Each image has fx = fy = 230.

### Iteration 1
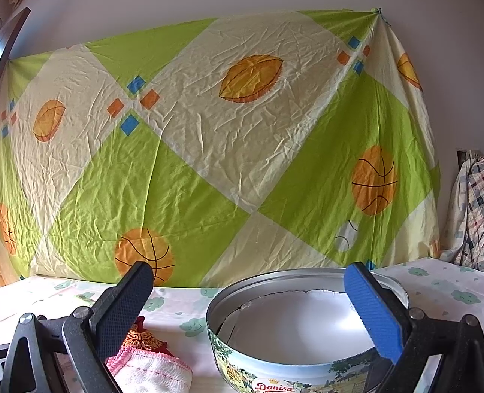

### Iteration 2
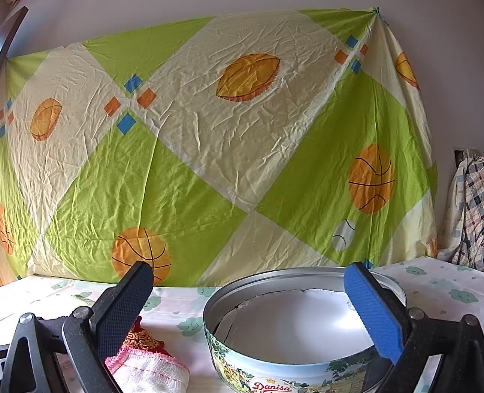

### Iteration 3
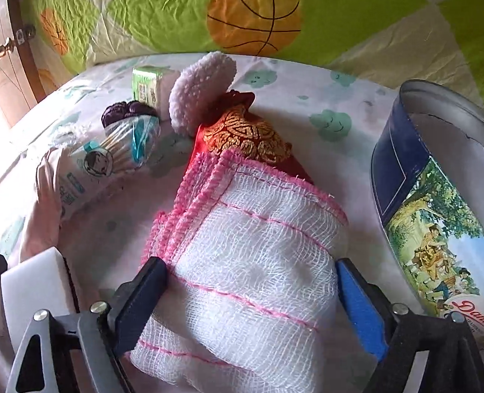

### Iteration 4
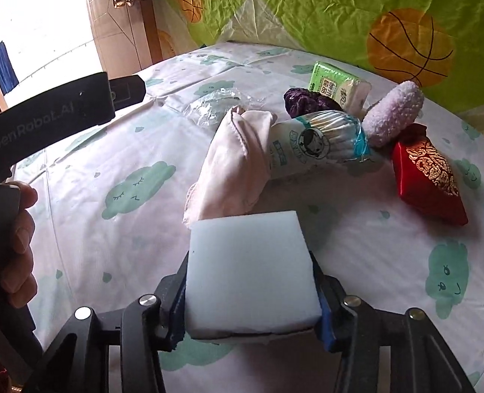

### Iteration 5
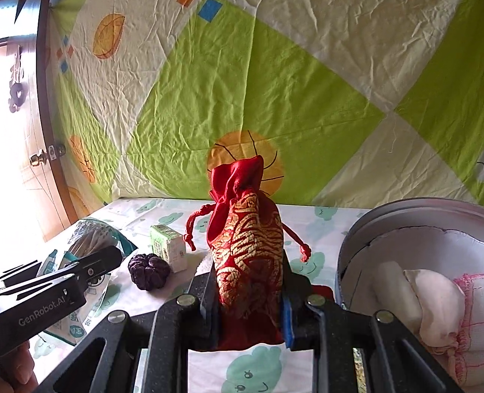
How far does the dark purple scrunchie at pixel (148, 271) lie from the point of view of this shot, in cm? 26.1
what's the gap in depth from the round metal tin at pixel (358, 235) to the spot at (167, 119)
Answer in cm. 19.0
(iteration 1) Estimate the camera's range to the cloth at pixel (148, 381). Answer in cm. 16.6
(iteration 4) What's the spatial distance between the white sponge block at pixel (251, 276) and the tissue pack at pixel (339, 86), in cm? 20.8
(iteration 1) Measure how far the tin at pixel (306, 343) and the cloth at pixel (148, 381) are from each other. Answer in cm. 20.0
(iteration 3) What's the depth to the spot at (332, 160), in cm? 18.0
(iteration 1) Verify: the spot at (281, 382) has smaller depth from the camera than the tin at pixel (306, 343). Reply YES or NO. YES
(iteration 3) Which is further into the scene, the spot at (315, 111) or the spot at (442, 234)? spot at (315, 111)
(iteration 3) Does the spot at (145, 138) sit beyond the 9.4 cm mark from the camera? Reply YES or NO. YES
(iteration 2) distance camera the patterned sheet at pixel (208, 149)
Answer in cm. 45.6
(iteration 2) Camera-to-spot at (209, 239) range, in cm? 47.4
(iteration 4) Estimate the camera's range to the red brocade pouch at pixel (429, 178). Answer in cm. 12.3
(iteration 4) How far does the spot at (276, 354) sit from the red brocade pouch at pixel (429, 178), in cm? 15.2
